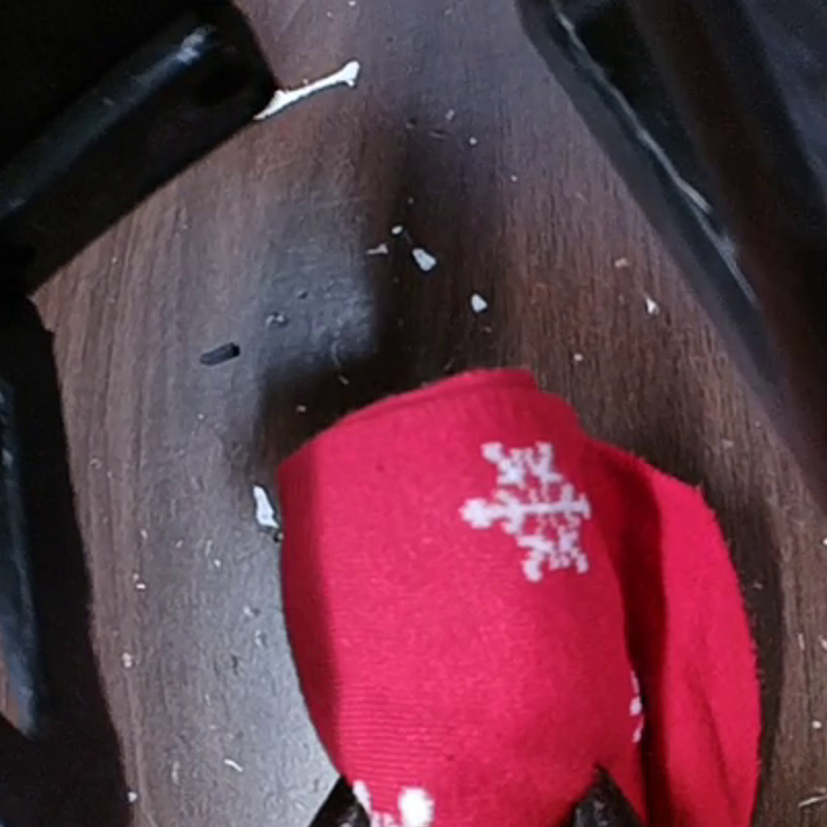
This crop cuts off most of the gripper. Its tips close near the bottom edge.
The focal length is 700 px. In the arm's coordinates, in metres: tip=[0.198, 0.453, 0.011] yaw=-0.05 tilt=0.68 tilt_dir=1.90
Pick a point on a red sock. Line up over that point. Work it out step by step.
Red sock: at (485, 564)
Spot straight below the gripper: (475, 803)
Gap right in the image ~ 0.010 m
Gap up in the image ~ 0.035 m
Image right, in the arm's axes = (cos(yaw), sin(yaw)) = (cos(-0.05), sin(-0.05)) = (0.999, -0.050)
Image up, in the arm's axes = (-sin(yaw), cos(yaw)) = (0.050, 0.999)
Move = gap right * image right + gap up * image up = 0.010 * (0.999, -0.050) + 0.035 * (0.050, 0.999) = (0.012, 0.034) m
New position = tip + move = (0.198, 0.453) + (0.012, 0.034) = (0.210, 0.487) m
Distance to move = sqrt(0.012**2 + 0.034**2) = 0.036 m
Lined up to begin with (within 0.02 m)? 0.036 >= 0.02, so no
